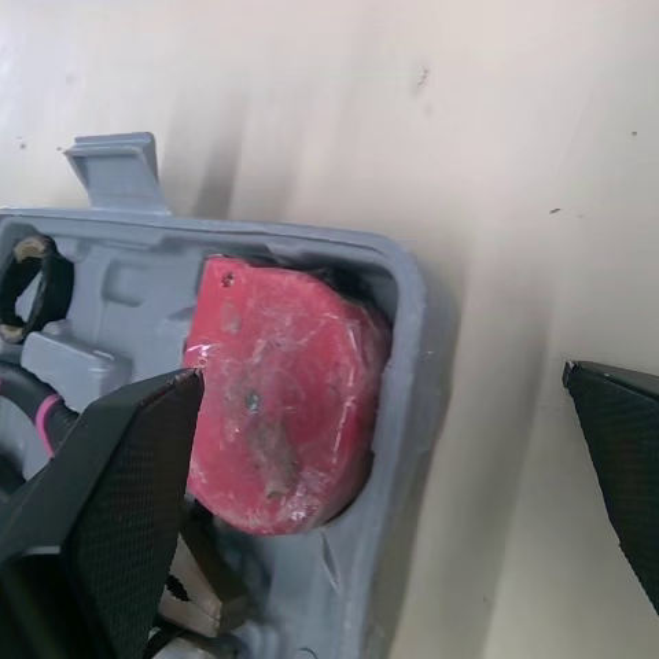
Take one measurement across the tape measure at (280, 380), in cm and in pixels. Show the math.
Real size ~ 5.6 cm
Edges: (253, 533), (300, 272)
Size in pixels = sqrt((300 - 253)**2 + (533 - 272)**2) = 265 px
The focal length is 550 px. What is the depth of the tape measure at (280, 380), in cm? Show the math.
Depth = focal length * real size / size in pixels = 550 * 5.6 / 265 = 11.6 cm
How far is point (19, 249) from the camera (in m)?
0.20
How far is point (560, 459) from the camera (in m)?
0.10
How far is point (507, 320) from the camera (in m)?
0.10
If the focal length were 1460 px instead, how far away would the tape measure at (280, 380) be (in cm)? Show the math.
Depth = focal length * real size / size in pixels = 1460 * 5.6 / 265 = 30.9 cm
